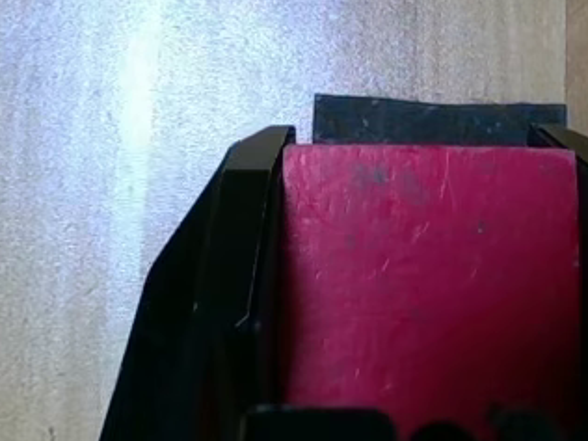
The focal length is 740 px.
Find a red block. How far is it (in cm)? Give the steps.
Pixel: (427, 274)
Opposite edges: (284, 290), (578, 294)
Apparent size = sqrt((578 - 284)^2 + (294 - 290)^2) = 294 px
Physical size ≈ 4.1 cm
Depth = focal length * physical size / apparent size = 740 * 4.1 / 294 = 10.3 cm
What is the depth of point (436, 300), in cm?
10.2
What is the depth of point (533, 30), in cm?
14.9
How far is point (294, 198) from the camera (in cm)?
10.5
